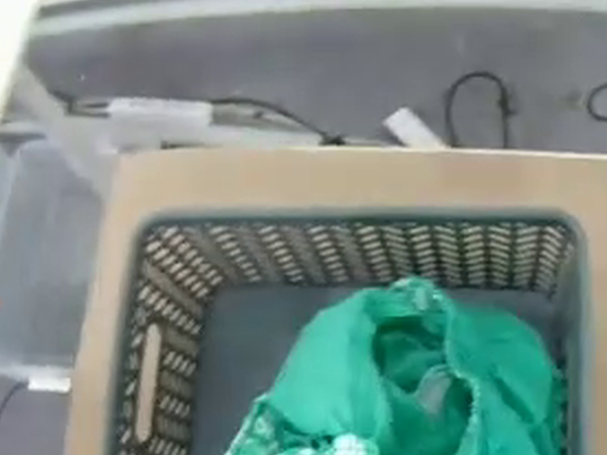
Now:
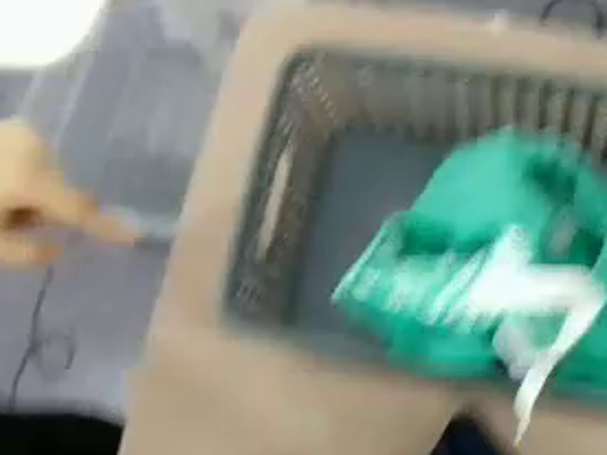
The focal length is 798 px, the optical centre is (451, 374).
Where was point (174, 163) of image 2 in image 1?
hidden
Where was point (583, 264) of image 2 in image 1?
[455, 430]
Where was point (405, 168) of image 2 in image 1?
[280, 325]
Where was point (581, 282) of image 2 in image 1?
out of view
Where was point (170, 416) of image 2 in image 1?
out of view
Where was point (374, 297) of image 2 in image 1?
out of view
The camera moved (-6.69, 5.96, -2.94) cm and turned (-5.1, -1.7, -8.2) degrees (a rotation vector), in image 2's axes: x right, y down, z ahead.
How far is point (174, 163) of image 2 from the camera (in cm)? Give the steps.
Same point in image 1: hidden, so can't triangulate
Depth by eye ~ 161.6 cm
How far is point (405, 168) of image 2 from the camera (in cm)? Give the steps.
Same point in image 1: (280, 325)
Lens distortion: small
Without the rotation = (280, 325) rotated by (5.1, 1.7, 8.2) degrees = (317, 231)
Shift in x = 317 - 405 = -88 px
Pixels from centre = 317 - 451 = -134 px
Depth = (focal length * move right - pixels from centre * move ahead) / shift = (798 * (-6.69) - (-134) * (-2.94)) / (-88) = (-5338.62 - 393.96) / (-88) = -5732.58 / (-88) = 65.1 cm
